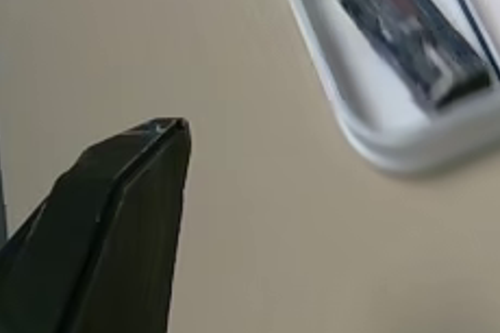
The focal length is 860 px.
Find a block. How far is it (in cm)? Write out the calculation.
Position in the image: (418, 31)
Opposite edges: (383, 57), (440, 13)
Size in pixels = √((440 - 383)² + (57 - 13)²) = 72 px
Actual size ≈ 1.7 cm
Depth = focal length × actual size / size in pixels = 860 × 1.7 / 72 = 20.3 cm
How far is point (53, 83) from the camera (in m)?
0.230
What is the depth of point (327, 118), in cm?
20.7
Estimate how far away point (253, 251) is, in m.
0.195
